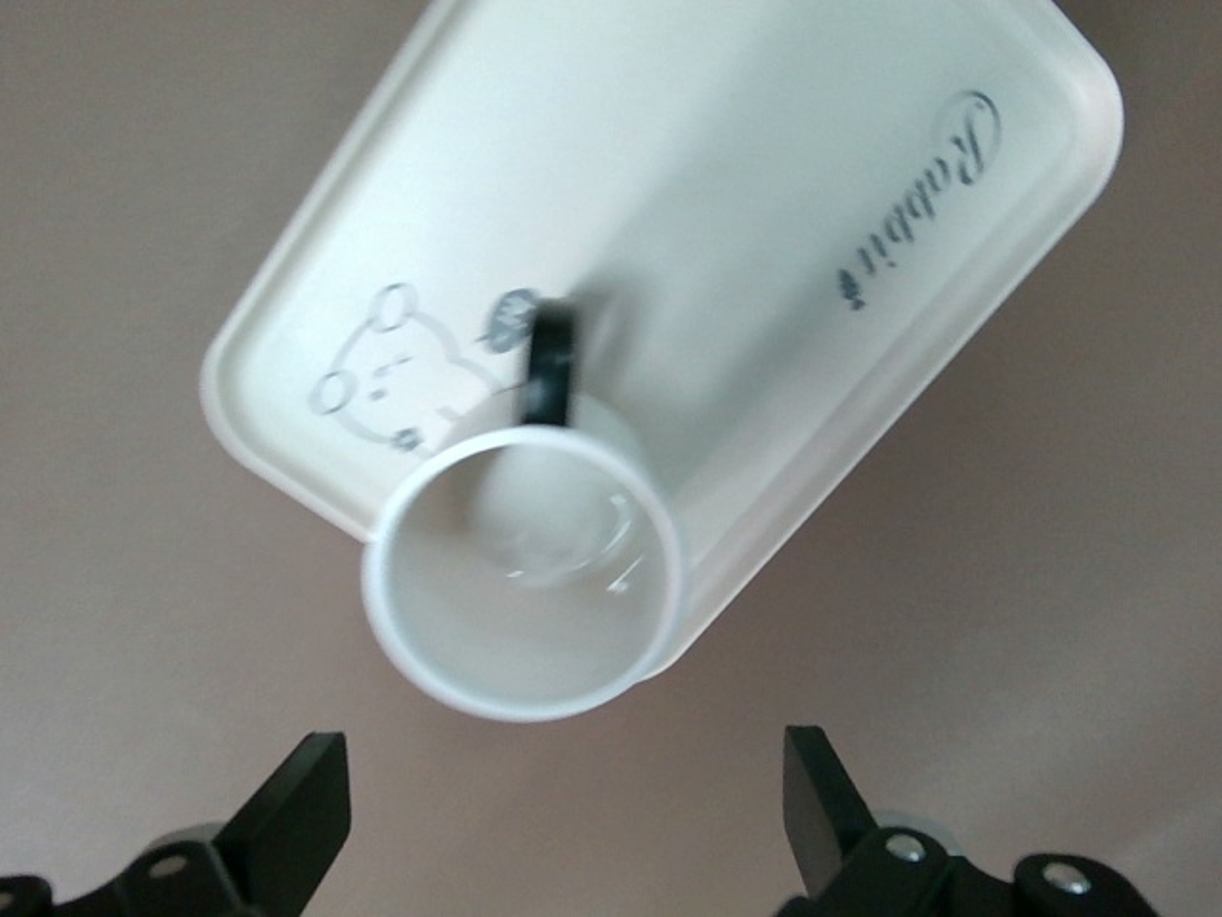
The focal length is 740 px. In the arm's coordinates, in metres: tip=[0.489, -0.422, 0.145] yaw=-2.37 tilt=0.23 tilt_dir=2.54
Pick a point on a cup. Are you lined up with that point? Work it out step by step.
Cup: pixel (524, 572)
Where the gripper would land: (573, 511)
Error right in the image: about -0.022 m
Error up in the image: about -0.026 m
Image right, in the arm's axes = (cos(yaw), sin(yaw)) = (cos(-2.37), sin(-2.37)) = (-0.717, -0.697)
Image up, in the arm's axes = (-sin(yaw), cos(yaw)) = (0.697, -0.717)
Move = error right * image right + error up * image up = -0.022 * (-0.717, -0.697) + (-0.026) * (0.697, -0.717) = (-0.002, 0.034) m
Goal = tip + move = (0.489, -0.422) + (-0.002, 0.034) = (0.487, -0.388) m
Distance to move = sqrt((-0.002)^2 + 0.034^2) = 0.034 m
Lined up (within 0.02 m)? 0.034 >= 0.02, so no
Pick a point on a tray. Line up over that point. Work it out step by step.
Tray: pixel (787, 199)
Where the gripper would land: (573, 511)
Error right in the image: about 0.084 m
Error up in the image: about 0.118 m
Image right, in the arm's axes = (cos(yaw), sin(yaw)) = (cos(-2.37), sin(-2.37)) = (-0.717, -0.697)
Image up, in the arm's axes = (-sin(yaw), cos(yaw)) = (0.697, -0.717)
Move = error right * image right + error up * image up = 0.084 * (-0.717, -0.697) + 0.118 * (0.697, -0.717) = (0.022, -0.143) m
Goal = tip + move = (0.489, -0.422) + (0.022, -0.143) = (0.511, -0.565) m
Distance to move = sqrt(0.022^2 + (-0.143)^2) = 0.145 m
Lined up already (within 0.02 m)? 0.145 >= 0.02, so no
